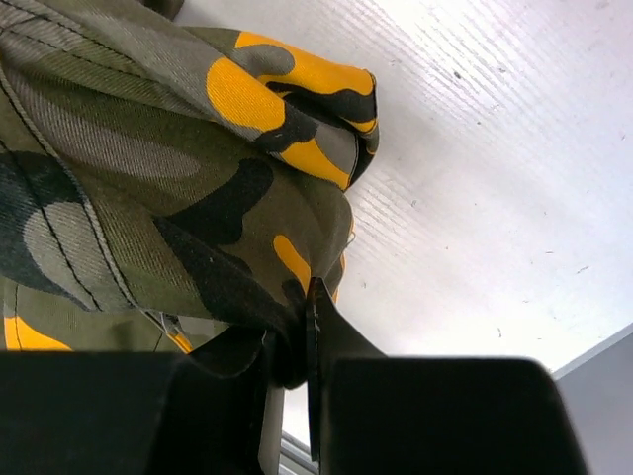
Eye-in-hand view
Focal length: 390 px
**The spot at column 190, row 140: more than 20 cm from the lens or not?
[1] Yes
[2] No**
2

**I'm trying to figure out if the spot at column 126, row 236 or the spot at column 464, row 449 is closer to the camera. Which?
[1] the spot at column 464, row 449
[2] the spot at column 126, row 236**
1

**What's the distance to the spot at column 226, row 164 from the camera position?
[1] 3.5 cm
[2] 7.7 cm
[3] 5.2 cm
[4] 11.4 cm**
4

**What distance is the spot at column 613, row 448 from the camera at?
[1] 40.1 cm
[2] 24.8 cm
[3] 15.3 cm**
2

**What's the z-distance of the spot at column 517, row 160 from the camera?
[1] 21.3 cm
[2] 13.6 cm**
1

**What is the distance between the spot at column 257, row 163 and the spot at column 517, row 160, measured point to point?
[1] 51.8 cm
[2] 16.0 cm
[3] 8.9 cm
[4] 28.8 cm**
2

